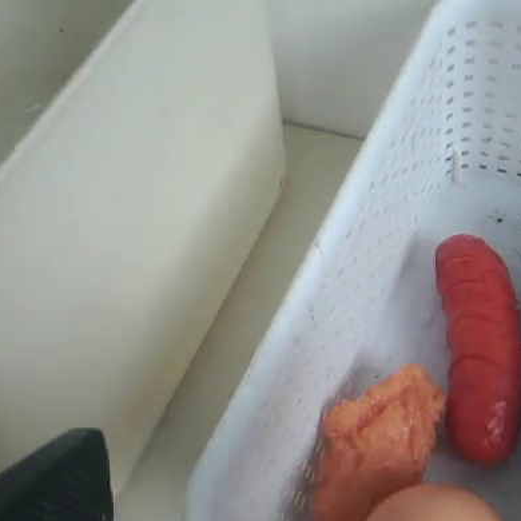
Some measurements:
How far does the sausage at x=488, y=390 sit to either side of the jaws?
Answer:
4.5cm to the right.
What's the remaining forward stroke to the sausage at x=488, y=390?
Answer:
9.7cm.
